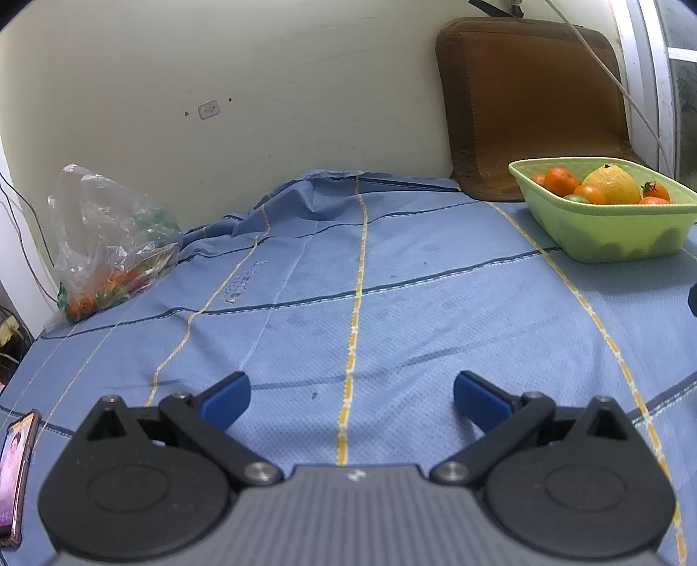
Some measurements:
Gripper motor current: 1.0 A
Which sits further from the lens, pixel (272, 64) or the blue cloth at (348, 305)? pixel (272, 64)
Please tell me the depth of the big yellow citrus at (611, 185) as seen from the camera. Use cm. Just the number. 20.7
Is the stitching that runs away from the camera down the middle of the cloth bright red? No, that line of stitching is yellow.
Which of the two, pixel (219, 358) or the point at (532, 109), is further from the camera? point at (532, 109)
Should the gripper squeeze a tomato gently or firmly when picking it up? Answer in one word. Gently
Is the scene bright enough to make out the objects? Yes, it is well lit
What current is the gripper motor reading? The gripper motor current reads 1.0 A.
closer to camera: pixel (304, 79) or the light green basket at (610, 235)? light green basket at (610, 235)
